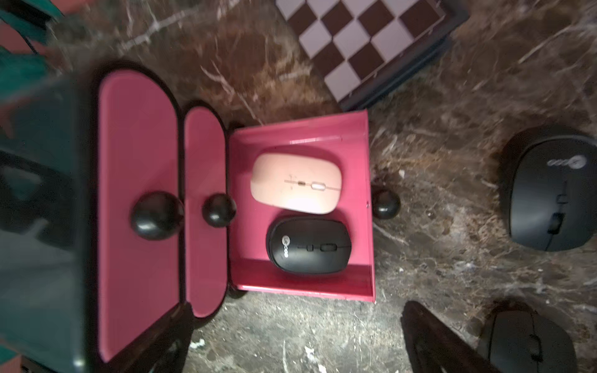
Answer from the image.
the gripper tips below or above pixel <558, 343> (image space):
above
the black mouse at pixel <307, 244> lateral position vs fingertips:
right: 12mm
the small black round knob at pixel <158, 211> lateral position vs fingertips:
left: 87mm
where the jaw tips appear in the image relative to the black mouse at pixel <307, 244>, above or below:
below
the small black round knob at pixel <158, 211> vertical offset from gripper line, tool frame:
up: 19mm
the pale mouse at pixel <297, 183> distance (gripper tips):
149mm
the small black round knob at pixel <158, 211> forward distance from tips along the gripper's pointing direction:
48mm
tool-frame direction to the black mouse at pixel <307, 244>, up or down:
down
